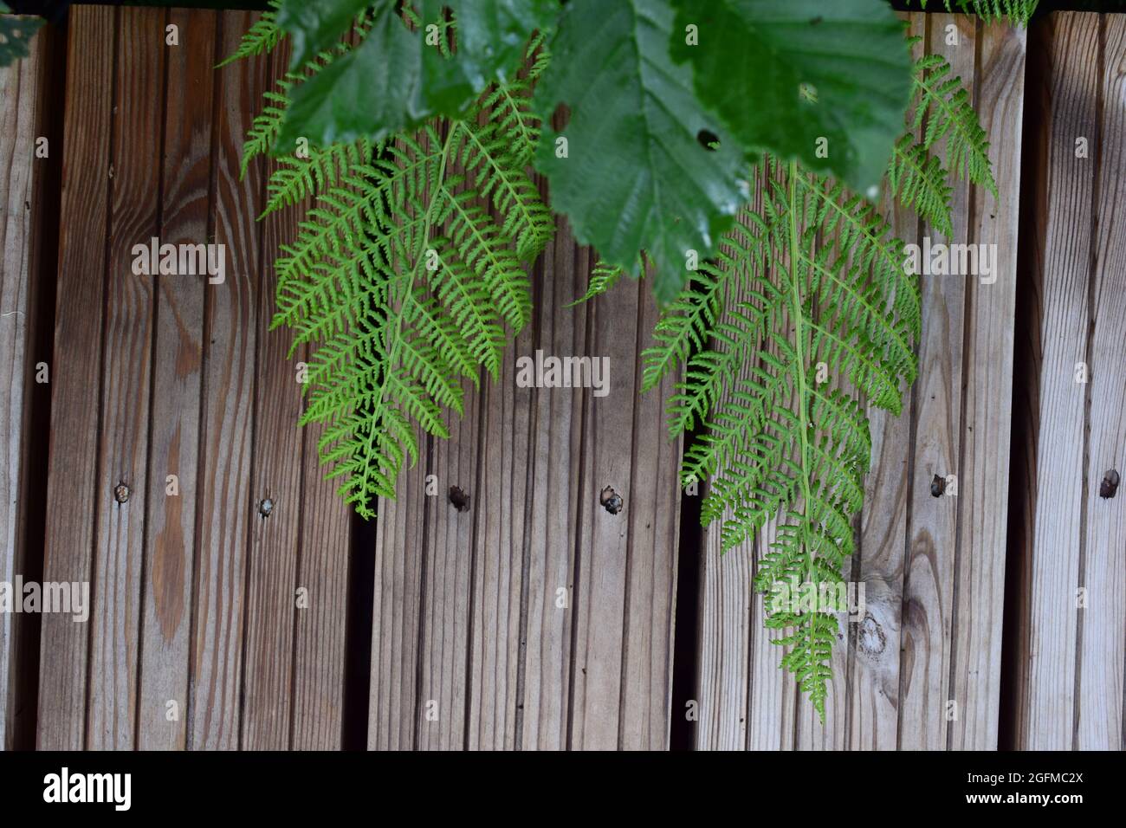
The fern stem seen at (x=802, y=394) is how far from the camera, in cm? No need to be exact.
49 centimetres

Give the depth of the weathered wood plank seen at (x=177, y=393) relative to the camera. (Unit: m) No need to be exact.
0.52 metres

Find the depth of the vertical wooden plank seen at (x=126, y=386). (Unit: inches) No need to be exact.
20 inches

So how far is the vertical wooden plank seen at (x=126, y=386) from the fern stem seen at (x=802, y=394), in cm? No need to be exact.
31 centimetres

